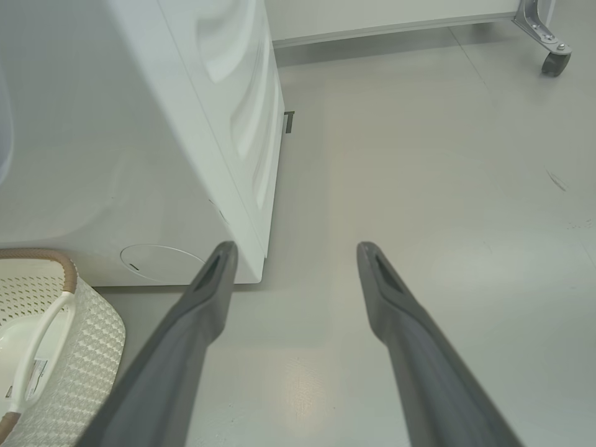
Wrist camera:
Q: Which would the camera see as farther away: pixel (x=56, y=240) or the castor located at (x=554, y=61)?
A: castor located at (x=554, y=61)
